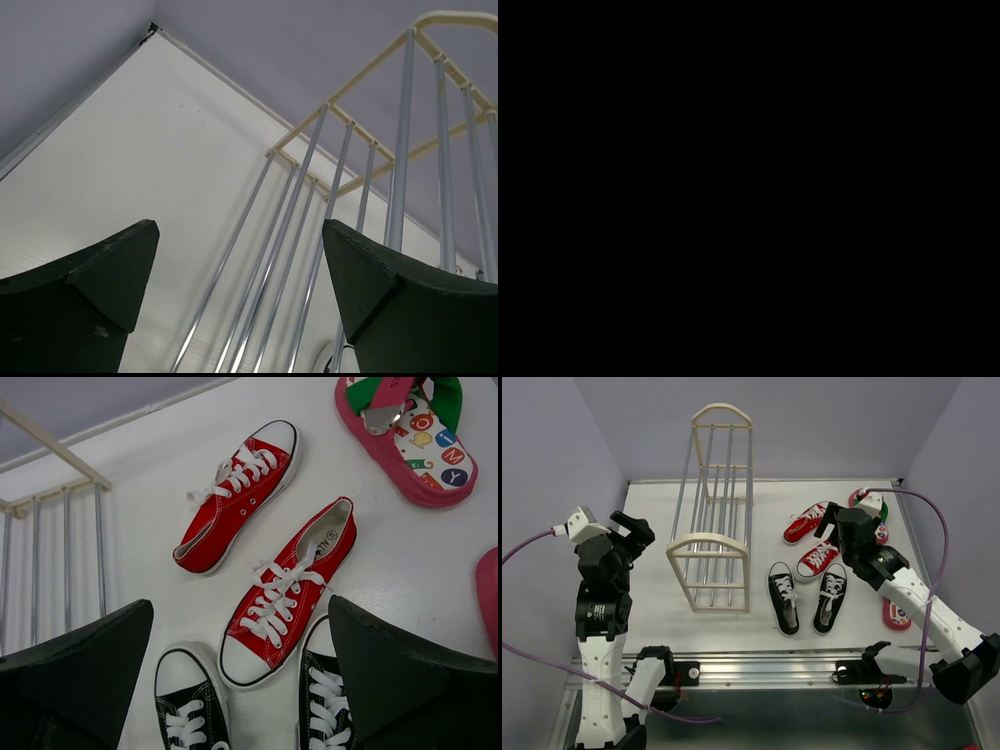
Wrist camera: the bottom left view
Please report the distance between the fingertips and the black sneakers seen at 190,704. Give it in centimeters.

23.4 cm

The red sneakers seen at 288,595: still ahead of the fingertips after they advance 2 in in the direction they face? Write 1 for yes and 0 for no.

1

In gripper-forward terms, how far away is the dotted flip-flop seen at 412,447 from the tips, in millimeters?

263 mm

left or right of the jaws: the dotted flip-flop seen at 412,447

right

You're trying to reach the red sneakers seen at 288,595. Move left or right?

right

